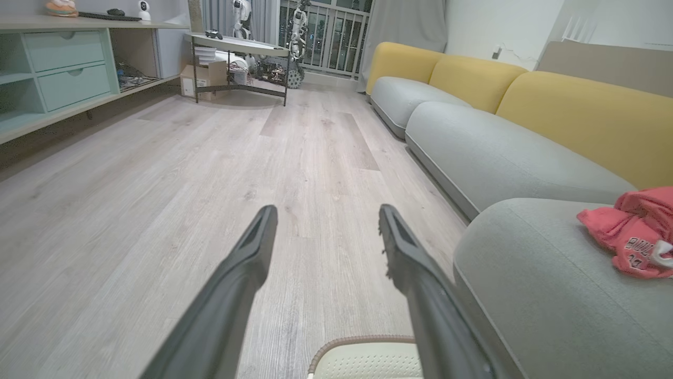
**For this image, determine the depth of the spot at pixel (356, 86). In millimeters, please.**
3672 millimeters

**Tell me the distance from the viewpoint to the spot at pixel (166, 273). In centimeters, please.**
69.0 centimeters

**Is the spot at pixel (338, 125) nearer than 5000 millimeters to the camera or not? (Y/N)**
Y

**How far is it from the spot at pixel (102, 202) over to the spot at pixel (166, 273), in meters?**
0.449 meters

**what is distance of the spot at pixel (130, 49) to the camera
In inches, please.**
65.3 inches

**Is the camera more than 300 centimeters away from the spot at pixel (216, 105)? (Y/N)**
N

